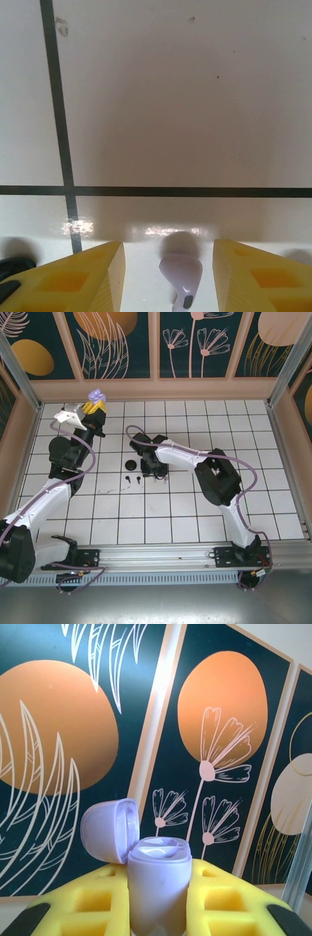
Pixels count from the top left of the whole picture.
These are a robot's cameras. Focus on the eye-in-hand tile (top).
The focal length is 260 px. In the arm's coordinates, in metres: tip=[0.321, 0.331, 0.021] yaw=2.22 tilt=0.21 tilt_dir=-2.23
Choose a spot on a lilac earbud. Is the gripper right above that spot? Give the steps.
Lilac earbud: at (181, 276)
Going straight down, the gripper lands at: (169, 240)
Offset right in the image ≈ 0.005 m
Offset up in the image ≈ -0.015 m
Image right, in the arm's axes = (cos(yaw), sin(yaw)) = (cos(2.22), sin(2.22)) = (-0.605, 0.797)
Image up, in the arm's axes = (-sin(yaw), cos(yaw)) = (-0.797, -0.605)
Move = offset right * image right + offset up * image up = 0.005 * (-0.605, 0.797) + (-0.015) * (-0.797, -0.605) = (0.009, 0.013) m
Goal = tip + move = (0.321, 0.331) + (0.009, 0.013) = (0.330, 0.344) m
Distance to move = sqrt(0.009^2 + 0.013^2) = 0.016 m
Lined up (within 0.02 m)? 0.016 < 0.02, so yes
